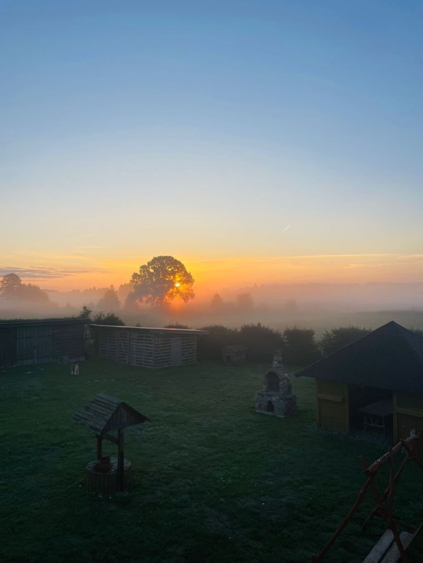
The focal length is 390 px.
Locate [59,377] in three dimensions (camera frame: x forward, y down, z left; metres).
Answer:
(26.23, 6.42, 10.13)

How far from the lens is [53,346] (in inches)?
1268

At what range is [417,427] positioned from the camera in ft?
45.1

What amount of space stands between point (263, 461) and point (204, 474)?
218 cm

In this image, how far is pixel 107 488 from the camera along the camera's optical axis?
34.0 ft

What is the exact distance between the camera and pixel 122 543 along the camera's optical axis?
27.2 feet

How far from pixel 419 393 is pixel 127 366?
2329cm

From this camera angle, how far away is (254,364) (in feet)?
113

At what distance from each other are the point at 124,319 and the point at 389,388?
65.1 m

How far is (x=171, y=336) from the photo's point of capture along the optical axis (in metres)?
32.2

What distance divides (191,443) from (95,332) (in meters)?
25.0

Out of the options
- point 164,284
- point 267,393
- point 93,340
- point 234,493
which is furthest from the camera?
point 164,284

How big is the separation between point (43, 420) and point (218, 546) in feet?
36.8

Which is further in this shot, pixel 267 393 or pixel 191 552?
pixel 267 393

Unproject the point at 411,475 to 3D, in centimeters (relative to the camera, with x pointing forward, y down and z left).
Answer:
(1214, 597, -615)

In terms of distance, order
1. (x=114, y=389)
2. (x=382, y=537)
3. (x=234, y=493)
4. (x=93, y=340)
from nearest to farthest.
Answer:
(x=382, y=537)
(x=234, y=493)
(x=114, y=389)
(x=93, y=340)

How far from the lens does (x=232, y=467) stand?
1241 centimetres

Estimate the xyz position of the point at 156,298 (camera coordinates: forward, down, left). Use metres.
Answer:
(71.56, 3.03, 9.95)

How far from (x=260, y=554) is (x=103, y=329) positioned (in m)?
29.3

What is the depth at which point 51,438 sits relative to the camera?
47.8 ft

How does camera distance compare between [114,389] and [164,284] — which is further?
[164,284]

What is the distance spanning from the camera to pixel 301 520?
9.41 m

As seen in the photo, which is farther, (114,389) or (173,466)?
(114,389)
